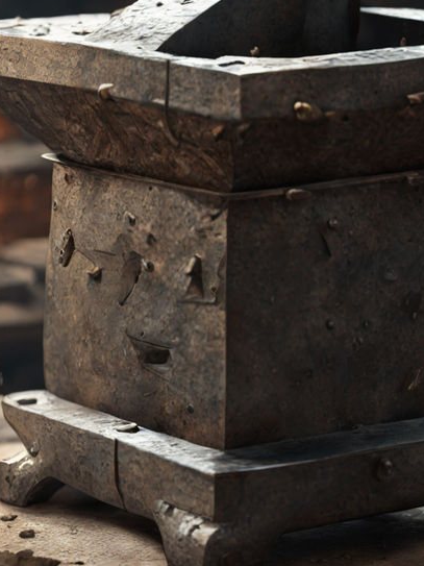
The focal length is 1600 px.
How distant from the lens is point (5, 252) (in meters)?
8.62

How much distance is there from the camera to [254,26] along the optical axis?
3362mm

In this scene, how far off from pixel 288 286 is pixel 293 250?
0.07 meters

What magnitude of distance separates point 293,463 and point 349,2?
1045 millimetres

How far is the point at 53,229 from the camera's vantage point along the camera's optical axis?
3.69 meters

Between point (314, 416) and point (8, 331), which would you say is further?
point (8, 331)

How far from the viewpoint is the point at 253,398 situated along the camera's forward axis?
327cm

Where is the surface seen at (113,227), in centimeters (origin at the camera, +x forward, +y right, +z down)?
(346, -21, -12)

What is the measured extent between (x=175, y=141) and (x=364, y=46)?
2.76 feet

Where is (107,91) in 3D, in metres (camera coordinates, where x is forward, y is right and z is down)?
(3.19, -0.21, -0.38)

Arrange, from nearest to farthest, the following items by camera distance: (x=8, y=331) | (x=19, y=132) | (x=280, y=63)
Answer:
(x=280, y=63), (x=8, y=331), (x=19, y=132)

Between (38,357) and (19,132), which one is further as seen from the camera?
(19,132)

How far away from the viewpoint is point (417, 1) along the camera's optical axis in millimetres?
10460

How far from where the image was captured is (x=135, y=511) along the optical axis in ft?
11.2

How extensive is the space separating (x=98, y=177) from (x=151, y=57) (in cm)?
46

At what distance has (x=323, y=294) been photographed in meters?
3.31

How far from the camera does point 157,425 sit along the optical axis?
11.2 ft

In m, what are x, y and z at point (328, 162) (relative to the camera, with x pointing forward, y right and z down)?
(3.21, 0.24, -0.24)

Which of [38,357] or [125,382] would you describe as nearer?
[125,382]

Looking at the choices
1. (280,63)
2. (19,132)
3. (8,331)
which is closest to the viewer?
(280,63)

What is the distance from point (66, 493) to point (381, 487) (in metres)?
0.82

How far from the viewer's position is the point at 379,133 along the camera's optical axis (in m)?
3.20

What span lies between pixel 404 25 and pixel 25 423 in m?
1.30
